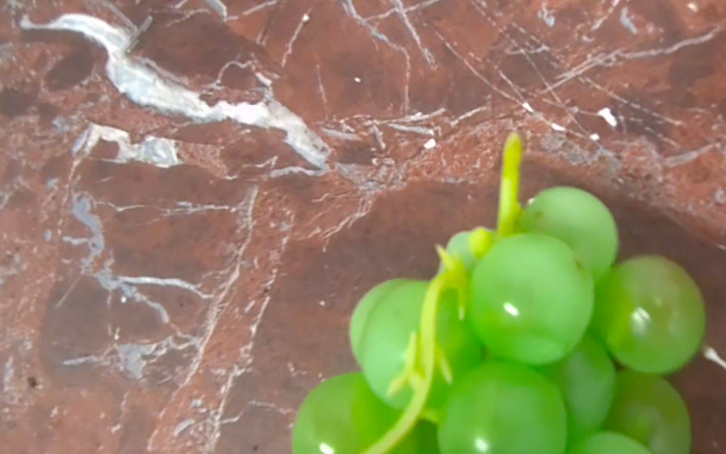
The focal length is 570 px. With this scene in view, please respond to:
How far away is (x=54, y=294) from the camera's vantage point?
18.3 cm

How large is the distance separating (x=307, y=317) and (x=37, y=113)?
0.374ft

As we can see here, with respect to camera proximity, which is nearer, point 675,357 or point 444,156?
point 675,357

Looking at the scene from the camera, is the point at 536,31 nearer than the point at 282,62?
Yes

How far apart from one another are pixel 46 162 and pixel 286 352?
0.326 ft

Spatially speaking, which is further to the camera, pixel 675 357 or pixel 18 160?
pixel 18 160

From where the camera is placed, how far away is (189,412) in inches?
6.13

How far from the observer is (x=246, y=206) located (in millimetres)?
164

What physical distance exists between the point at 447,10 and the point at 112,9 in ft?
0.37

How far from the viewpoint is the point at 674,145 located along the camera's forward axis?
11.8cm

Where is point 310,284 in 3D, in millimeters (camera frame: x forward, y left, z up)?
(150, 11, -13)

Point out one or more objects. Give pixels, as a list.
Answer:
- grapes (507, 366)

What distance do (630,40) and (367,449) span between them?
0.10 metres

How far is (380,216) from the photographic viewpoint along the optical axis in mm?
146

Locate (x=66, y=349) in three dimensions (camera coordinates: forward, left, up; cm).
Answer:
(17.6, 7.3, -2.9)

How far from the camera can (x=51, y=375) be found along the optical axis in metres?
0.18

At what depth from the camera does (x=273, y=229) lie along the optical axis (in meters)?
0.16

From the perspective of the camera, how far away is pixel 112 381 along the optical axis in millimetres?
168
